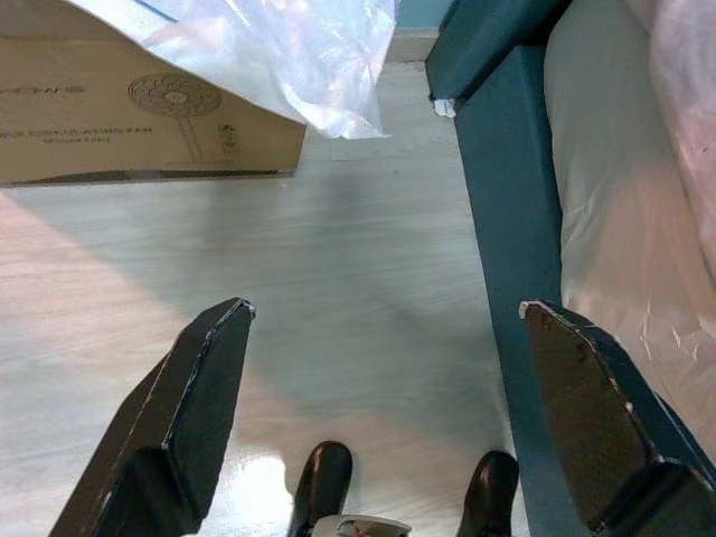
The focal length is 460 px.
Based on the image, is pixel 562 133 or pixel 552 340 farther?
pixel 562 133

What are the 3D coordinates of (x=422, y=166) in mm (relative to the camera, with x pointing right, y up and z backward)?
(103, 174, -788)

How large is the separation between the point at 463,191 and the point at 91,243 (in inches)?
23.85

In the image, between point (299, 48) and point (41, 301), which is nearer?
point (299, 48)

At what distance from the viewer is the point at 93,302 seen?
0.653 m

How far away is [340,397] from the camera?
668 millimetres

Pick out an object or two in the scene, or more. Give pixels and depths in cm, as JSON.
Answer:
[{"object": "floor", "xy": [335, 280], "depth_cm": 71.1}, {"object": "cardboard box", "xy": [124, 113], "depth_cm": 46.8}]

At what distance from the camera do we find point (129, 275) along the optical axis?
0.672 m

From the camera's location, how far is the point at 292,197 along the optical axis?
0.732 m

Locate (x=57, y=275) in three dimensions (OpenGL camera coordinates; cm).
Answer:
(-44.8, -1.5, -65.6)

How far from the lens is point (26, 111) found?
1.465 feet

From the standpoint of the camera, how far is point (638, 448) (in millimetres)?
68

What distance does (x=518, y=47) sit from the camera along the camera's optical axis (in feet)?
2.002

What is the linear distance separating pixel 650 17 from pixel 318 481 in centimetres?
65.7

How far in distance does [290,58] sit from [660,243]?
0.380 meters

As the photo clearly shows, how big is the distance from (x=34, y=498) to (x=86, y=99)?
517 millimetres

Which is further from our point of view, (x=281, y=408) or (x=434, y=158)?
(x=434, y=158)

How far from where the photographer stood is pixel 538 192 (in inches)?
24.95
